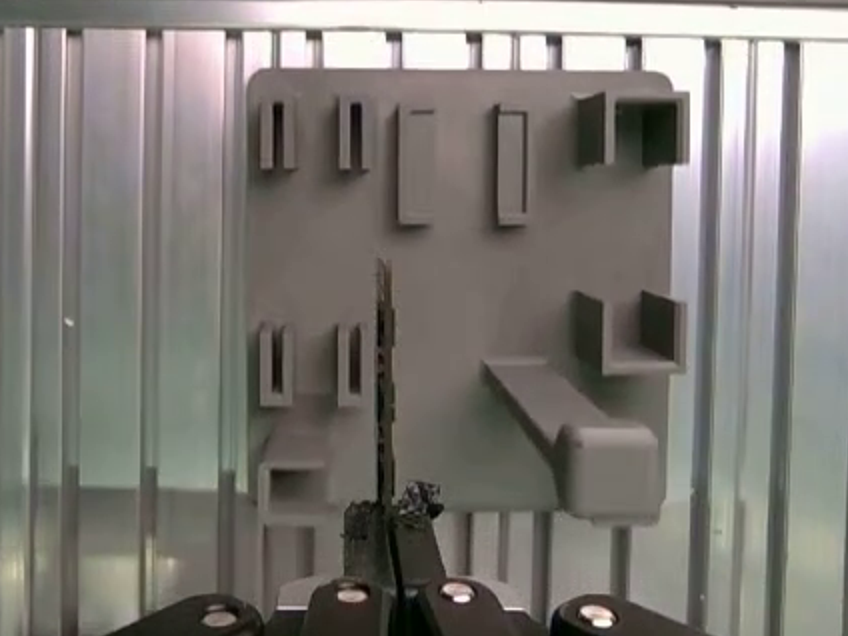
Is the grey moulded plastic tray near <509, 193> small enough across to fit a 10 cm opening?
No
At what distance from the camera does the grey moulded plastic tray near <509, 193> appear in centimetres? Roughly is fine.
Approximately 38 cm
